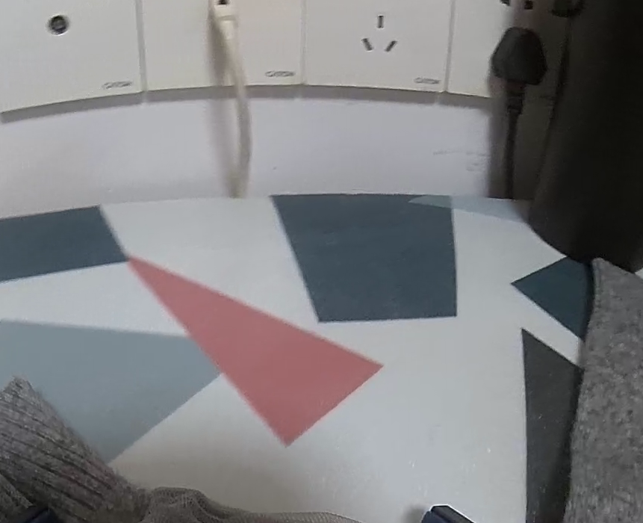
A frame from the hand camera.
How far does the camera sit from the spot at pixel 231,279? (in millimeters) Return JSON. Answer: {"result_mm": 249}
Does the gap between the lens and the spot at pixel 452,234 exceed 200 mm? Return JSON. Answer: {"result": true}
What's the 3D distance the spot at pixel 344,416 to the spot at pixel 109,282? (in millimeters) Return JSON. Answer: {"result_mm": 127}
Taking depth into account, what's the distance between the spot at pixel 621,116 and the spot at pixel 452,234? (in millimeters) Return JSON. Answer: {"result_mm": 118}
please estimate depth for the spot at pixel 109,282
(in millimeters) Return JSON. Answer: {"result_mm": 241}
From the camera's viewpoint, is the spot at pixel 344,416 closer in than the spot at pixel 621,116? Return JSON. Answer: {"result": true}
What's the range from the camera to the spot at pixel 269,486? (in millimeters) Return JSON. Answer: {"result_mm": 157}
